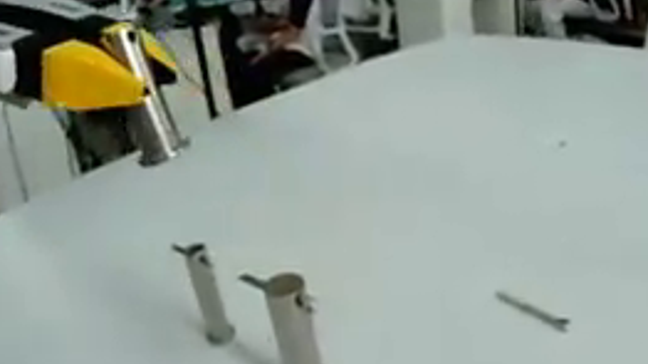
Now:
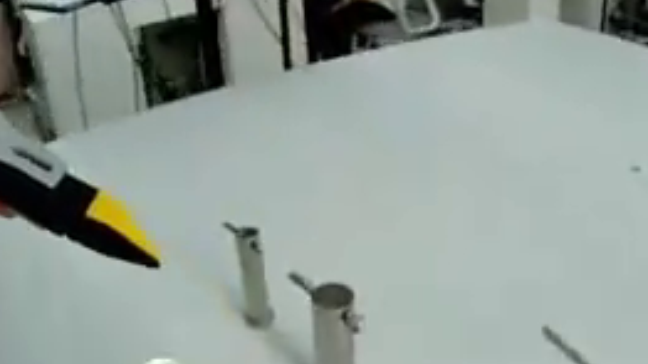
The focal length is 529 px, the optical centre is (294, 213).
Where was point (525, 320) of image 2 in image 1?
[476, 288]
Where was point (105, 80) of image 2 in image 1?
[39, 156]
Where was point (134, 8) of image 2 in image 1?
hidden
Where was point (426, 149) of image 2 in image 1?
[356, 162]
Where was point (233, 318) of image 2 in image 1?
[195, 338]
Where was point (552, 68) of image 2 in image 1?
[469, 73]
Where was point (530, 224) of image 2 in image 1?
[466, 207]
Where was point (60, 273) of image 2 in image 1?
[20, 324]
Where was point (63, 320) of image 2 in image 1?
out of view
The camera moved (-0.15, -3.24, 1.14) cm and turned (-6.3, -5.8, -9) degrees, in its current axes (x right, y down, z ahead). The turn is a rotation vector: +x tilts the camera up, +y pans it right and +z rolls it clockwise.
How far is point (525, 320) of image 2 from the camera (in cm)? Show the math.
In image 1: (476, 288)
Lens distortion: too large to triangulate
Depth by eye ≈ 29.5 cm
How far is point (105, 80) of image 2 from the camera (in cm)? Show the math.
In image 1: (39, 156)
Lens distortion: too large to triangulate
Depth by eye ≈ 200.1 cm
